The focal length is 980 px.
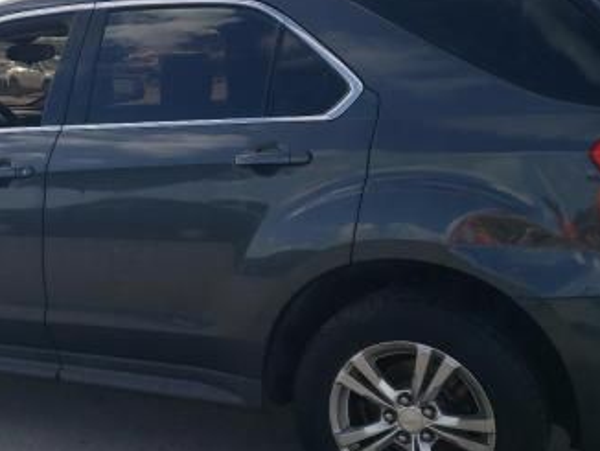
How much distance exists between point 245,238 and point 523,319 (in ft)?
3.06

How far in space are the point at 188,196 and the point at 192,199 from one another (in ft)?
0.06

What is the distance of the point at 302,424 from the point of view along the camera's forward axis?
3370 mm

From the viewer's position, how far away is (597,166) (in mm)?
2907

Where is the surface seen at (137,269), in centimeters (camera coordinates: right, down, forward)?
(-59, 16, 349)

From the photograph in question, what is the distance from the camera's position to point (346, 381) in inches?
128

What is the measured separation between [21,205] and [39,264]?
24 centimetres

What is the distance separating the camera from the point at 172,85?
353 cm

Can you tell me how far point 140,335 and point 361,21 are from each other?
1375 mm

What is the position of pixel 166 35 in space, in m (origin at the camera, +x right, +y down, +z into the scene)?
(-0.49, -0.70, 3.59)

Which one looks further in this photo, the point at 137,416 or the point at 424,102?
the point at 137,416

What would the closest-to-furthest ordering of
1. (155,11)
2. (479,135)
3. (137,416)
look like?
1. (479,135)
2. (155,11)
3. (137,416)

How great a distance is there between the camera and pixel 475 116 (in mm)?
3060

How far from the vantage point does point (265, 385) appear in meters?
3.44

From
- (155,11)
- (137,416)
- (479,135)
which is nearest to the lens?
(479,135)

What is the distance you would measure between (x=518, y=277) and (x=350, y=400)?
74 cm

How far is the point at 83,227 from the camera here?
3560 millimetres

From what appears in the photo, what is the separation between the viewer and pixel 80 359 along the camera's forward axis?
373 cm

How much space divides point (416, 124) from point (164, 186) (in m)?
0.91

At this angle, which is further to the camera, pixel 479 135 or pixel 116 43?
pixel 116 43

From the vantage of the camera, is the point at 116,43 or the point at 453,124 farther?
the point at 116,43

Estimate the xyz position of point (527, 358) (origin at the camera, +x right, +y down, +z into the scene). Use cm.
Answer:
(71, 41, 310)

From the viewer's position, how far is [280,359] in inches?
135
